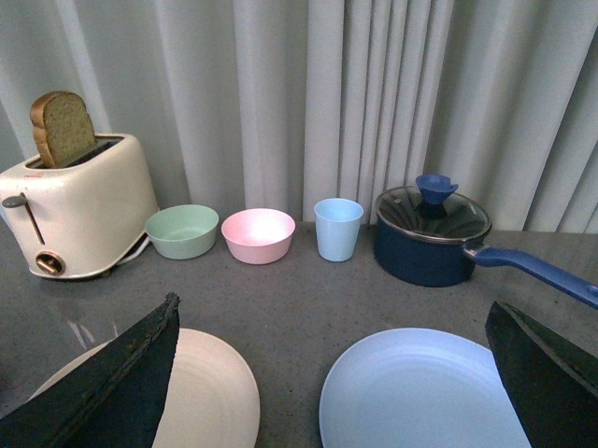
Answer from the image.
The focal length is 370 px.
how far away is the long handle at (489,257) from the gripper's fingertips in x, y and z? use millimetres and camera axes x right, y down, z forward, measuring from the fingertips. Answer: (236, 14, 375)
